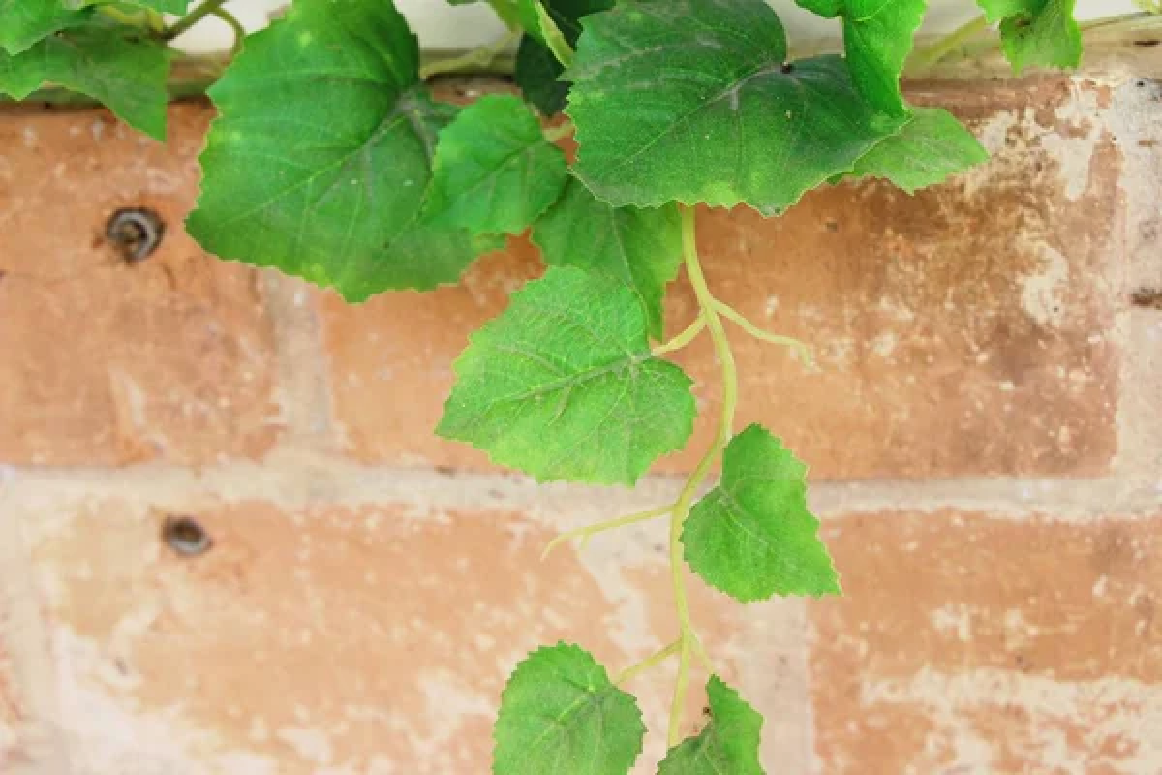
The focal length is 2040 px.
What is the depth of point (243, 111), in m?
0.557
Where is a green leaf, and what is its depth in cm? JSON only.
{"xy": [570, 384], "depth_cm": 51.6}
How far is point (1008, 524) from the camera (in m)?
0.610
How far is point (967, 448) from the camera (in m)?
0.604
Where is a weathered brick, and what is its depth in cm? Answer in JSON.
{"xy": [868, 301], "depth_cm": 59.6}
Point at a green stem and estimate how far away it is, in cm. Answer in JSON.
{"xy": [700, 467], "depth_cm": 54.2}
